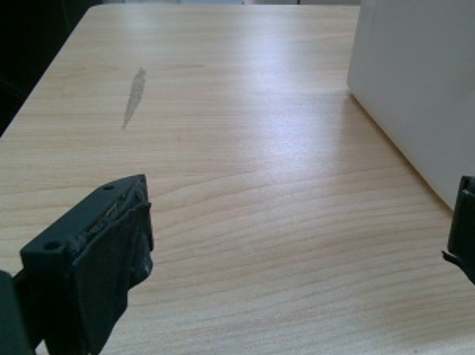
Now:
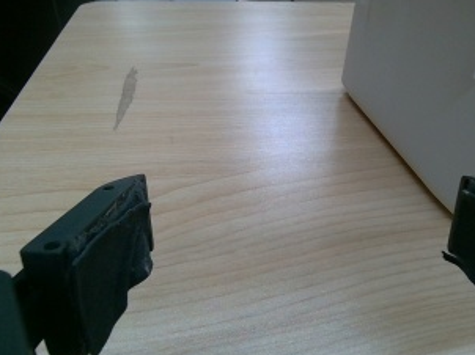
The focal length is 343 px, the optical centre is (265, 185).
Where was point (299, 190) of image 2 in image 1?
[304, 189]
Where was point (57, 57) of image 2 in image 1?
[67, 58]
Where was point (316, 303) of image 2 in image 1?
[320, 299]
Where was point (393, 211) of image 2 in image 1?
[397, 210]
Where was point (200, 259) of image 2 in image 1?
[206, 255]
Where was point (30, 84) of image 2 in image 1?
[41, 83]
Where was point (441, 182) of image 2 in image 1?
[444, 183]
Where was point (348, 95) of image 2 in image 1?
[353, 96]
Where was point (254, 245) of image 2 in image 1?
[259, 242]
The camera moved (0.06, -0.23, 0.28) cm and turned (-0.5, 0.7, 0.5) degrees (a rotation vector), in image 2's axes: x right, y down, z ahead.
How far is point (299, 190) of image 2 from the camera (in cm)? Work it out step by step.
Match in image 1: (304, 189)
Lens distortion: small
Without the rotation = (304, 189) rotated by (0.5, -0.7, -0.5) degrees = (300, 186)
Parallax in y = 186 - 190 = -4 px, too small to triangulate
Depth ≈ 18.5 cm
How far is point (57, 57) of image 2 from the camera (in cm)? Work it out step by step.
Match in image 1: (67, 58)
Lens distortion: small
Without the rotation = (67, 58) rotated by (0.5, -0.7, -0.5) degrees = (60, 55)
Parallax in x = 60 - 57 = 3 px, too small to triangulate
Depth ≈ 29.0 cm
